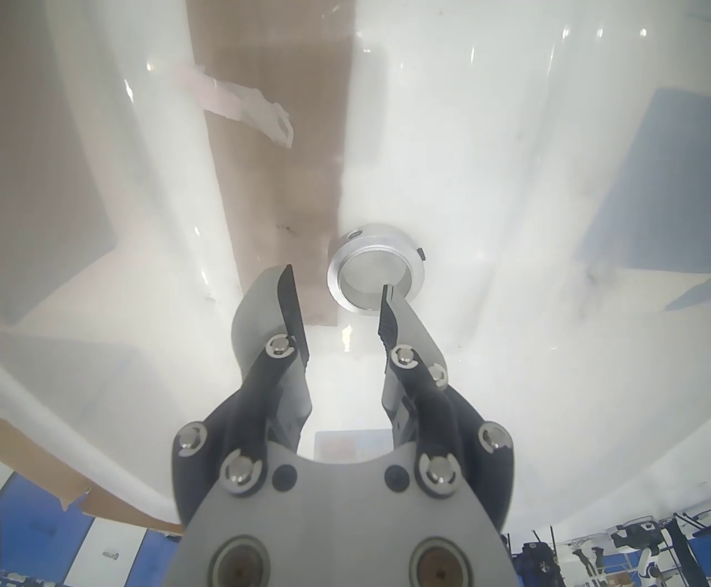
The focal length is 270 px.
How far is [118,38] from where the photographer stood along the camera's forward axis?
0.091 metres

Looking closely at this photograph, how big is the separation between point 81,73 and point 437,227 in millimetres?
170

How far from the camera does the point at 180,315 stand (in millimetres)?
180

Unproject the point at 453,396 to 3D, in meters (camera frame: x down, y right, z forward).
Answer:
(0.032, 0.034, 0.081)

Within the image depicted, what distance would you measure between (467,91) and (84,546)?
5.274m

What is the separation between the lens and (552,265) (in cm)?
13.9

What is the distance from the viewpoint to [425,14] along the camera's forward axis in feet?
0.279

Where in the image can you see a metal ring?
(377, 268)

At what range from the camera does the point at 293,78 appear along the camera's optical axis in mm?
99

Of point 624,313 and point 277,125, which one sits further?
point 624,313

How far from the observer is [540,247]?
13.3 centimetres

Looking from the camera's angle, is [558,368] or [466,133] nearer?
[466,133]

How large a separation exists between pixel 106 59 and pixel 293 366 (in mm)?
143

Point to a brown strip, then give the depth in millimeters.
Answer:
(271, 139), 112 millimeters

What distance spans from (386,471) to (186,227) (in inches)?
5.67

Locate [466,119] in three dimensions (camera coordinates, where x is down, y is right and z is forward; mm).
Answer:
(-70, 49, 104)

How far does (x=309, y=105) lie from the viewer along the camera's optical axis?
0.104 m

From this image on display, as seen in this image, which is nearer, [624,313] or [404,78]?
[404,78]

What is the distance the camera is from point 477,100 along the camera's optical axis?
0.099m
